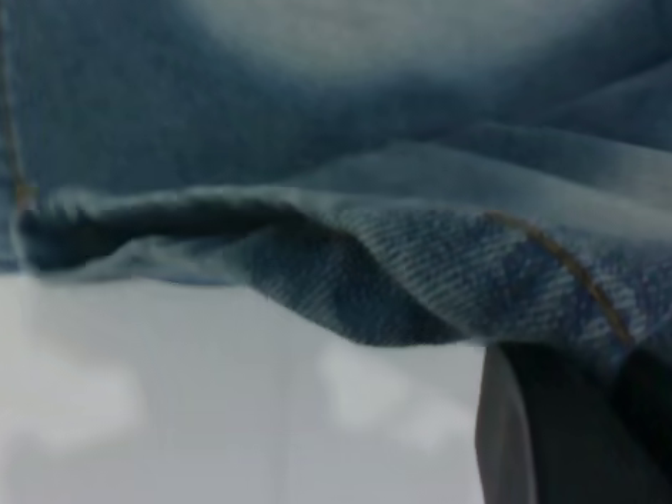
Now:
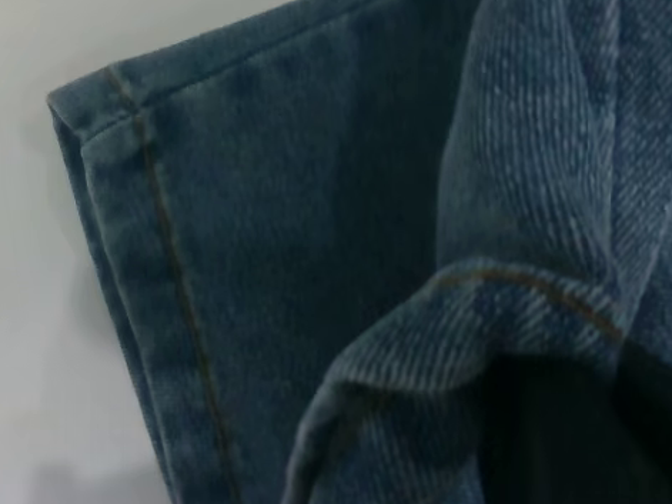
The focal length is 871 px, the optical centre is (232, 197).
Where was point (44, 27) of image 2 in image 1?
out of view
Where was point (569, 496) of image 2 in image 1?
on the gripper
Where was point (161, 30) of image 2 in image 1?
out of view
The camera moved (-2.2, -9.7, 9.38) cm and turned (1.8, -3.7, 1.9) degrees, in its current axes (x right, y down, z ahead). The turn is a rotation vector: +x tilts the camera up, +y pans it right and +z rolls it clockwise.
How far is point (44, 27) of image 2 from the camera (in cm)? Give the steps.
In image 1: out of view, so can't triangulate
Depth ≈ 24.4 cm
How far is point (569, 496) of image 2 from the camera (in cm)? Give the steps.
In image 1: it moves with the camera, so can't triangulate
Depth ≈ 8.5 cm
